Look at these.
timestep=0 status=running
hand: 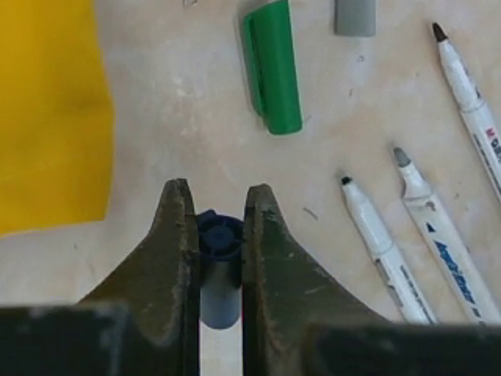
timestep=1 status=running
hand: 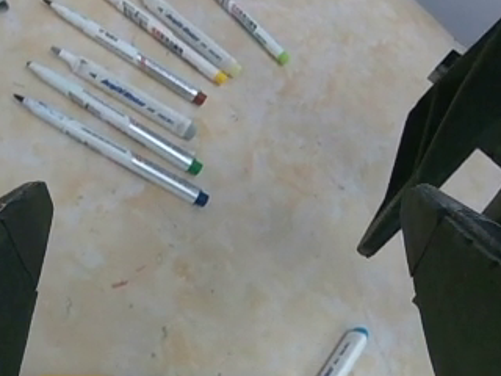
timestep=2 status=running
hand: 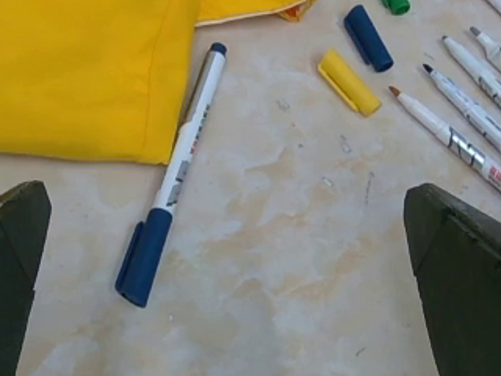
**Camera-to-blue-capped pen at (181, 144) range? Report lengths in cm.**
About 28.4 cm

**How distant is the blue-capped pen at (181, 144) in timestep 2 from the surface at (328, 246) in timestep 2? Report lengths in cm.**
About 8.4 cm

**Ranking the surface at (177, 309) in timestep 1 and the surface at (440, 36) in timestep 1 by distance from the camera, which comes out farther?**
The surface at (440, 36) in timestep 1

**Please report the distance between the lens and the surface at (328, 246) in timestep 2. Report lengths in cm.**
About 29.4 cm

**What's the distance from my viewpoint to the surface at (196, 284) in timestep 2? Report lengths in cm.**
About 26.9 cm

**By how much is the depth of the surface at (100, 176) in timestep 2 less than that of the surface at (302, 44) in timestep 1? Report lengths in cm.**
27.9 cm

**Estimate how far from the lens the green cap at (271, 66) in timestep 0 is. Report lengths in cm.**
About 18.6 cm

